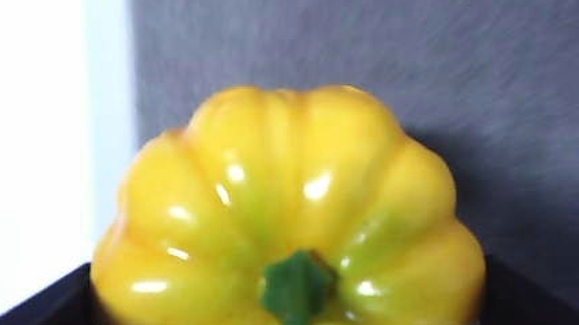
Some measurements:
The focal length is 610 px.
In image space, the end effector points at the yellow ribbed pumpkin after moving up.
